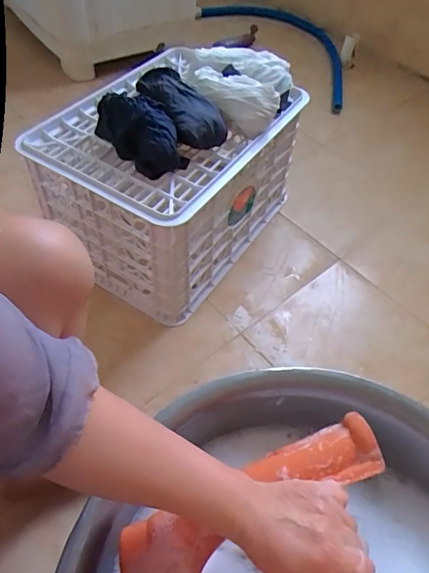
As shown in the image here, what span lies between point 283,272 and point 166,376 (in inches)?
13.16

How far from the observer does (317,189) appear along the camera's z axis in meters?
1.118

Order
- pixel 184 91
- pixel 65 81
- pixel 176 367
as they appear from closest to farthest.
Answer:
pixel 184 91 < pixel 176 367 < pixel 65 81

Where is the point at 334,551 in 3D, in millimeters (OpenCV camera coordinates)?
(92, 203, 320)

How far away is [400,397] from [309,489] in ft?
0.837

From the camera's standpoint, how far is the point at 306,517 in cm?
33.7

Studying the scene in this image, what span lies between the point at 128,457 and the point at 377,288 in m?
0.702

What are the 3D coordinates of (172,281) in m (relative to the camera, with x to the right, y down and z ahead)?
(-0.071, -0.008, 0.707)

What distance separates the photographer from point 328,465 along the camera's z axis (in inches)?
15.31

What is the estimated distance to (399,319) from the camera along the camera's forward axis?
2.763 ft

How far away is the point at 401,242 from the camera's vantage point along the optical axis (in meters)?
1.033

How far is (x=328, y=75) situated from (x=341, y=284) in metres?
0.805

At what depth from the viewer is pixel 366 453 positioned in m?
0.387

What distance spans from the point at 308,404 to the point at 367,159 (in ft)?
2.677

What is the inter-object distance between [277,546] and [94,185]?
0.515 m

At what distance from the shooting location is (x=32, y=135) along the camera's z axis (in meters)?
0.702

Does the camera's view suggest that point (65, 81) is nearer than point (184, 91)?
No

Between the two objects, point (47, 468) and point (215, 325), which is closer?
point (47, 468)

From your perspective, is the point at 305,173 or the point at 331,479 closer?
the point at 331,479

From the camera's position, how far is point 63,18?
3.901 ft

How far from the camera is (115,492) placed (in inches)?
13.21

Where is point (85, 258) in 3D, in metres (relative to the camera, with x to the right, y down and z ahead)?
(-0.117, -0.025, 0.377)

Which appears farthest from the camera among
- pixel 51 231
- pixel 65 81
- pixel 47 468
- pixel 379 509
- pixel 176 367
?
pixel 65 81
